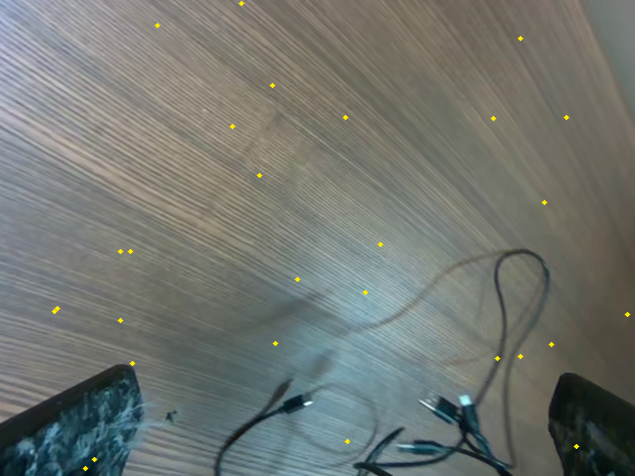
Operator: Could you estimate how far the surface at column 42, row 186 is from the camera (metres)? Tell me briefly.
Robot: The camera is 0.242 m from the surface at column 42, row 186.
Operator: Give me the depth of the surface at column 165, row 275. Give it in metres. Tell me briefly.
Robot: Somewhere near 0.283 m.
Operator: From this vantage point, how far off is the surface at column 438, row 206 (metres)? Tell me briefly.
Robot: 0.376 m, roughly.
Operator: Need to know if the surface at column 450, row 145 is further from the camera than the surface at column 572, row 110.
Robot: nope
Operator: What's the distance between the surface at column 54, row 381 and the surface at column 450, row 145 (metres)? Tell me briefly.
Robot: Approximately 0.335 m.
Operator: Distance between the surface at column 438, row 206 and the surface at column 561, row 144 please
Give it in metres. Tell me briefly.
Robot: Around 0.177 m.
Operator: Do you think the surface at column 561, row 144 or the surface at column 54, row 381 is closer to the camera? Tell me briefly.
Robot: The closer one is the surface at column 54, row 381.
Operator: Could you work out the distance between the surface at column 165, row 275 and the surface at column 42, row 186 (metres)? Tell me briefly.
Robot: 0.083 m or so.
